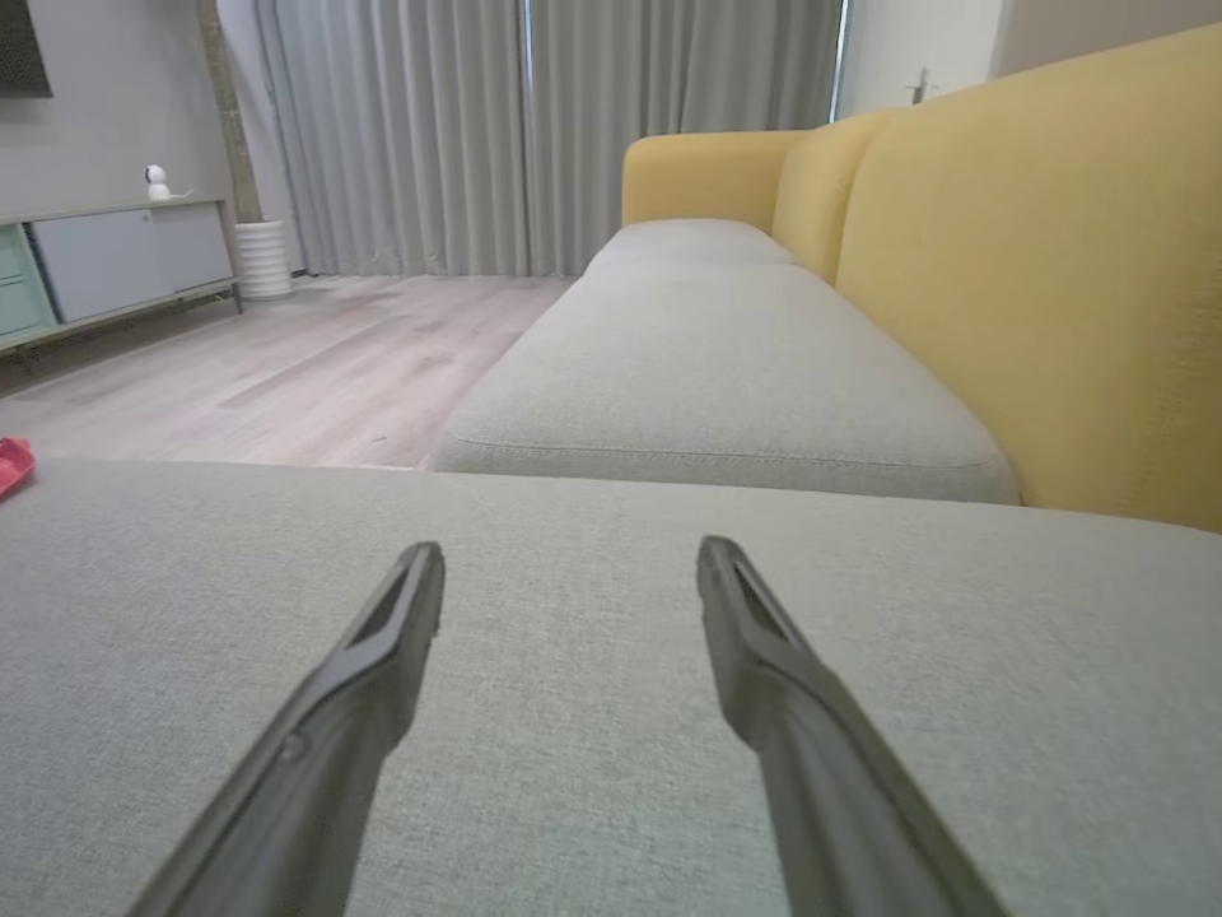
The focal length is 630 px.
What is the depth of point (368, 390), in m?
1.837
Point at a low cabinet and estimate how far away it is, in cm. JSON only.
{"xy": [26, 266], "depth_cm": 190.9}
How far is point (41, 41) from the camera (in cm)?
219.7
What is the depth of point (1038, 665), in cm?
25.2
